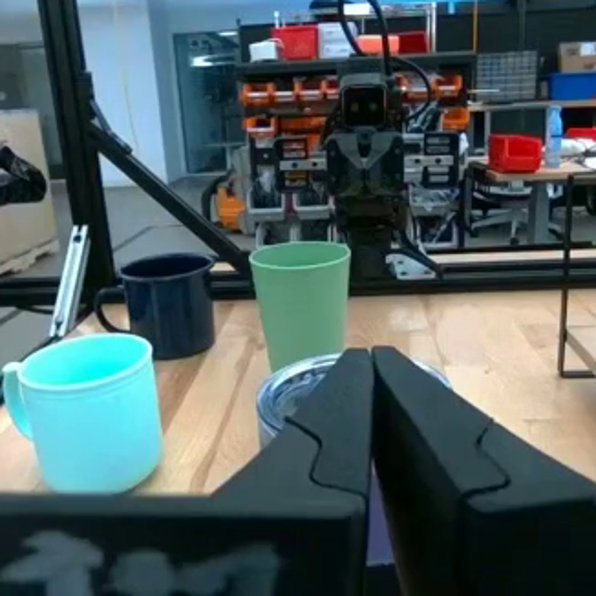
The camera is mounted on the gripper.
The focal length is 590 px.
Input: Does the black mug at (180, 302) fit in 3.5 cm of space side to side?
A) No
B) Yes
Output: A
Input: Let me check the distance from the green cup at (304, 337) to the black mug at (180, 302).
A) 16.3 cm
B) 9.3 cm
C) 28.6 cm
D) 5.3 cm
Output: A
